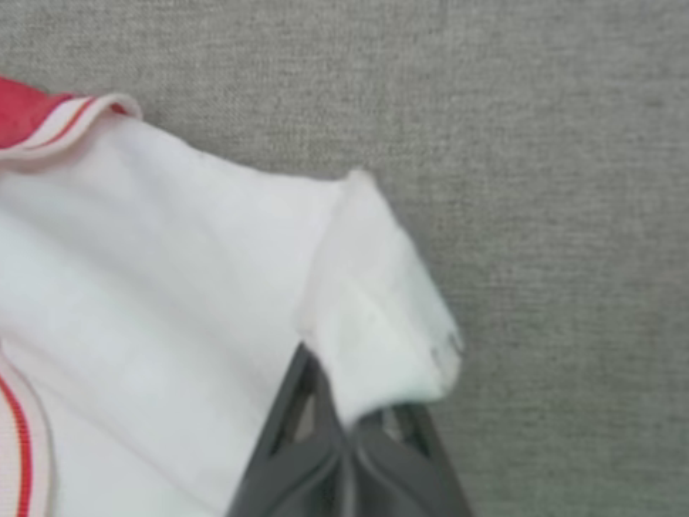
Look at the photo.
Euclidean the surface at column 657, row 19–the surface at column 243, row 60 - 0.095m.
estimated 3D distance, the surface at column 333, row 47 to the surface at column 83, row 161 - 0.063m.
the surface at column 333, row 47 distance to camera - 0.169m.
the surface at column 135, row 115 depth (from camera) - 0.166m.
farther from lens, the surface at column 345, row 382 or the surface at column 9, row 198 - The surface at column 9, row 198.
